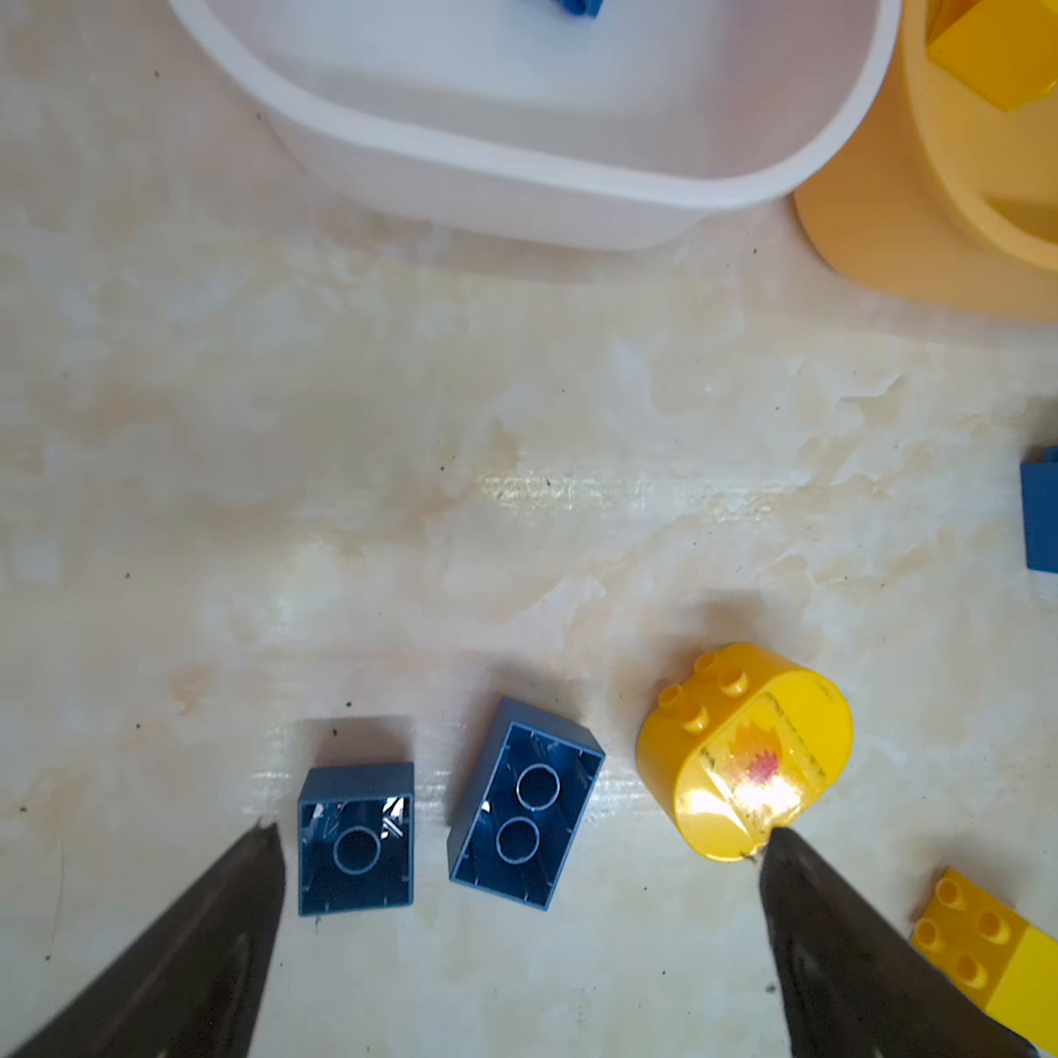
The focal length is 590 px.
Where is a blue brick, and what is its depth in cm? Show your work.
Location: (542, 758)
Edge pixels: (469, 784), (577, 825)
Apparent size = sqrt((577 - 469)^2 + (825 - 784)^2) = 116 px
Real size: about 3.5 cm
Distance = focal length * real size / apparent size = 590 * 3.5 / 116 = 17.8 cm
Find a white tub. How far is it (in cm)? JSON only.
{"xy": [512, 119], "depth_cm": 18.3}
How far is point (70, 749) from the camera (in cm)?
17.4
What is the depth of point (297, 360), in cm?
17.9
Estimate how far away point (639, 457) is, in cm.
19.9
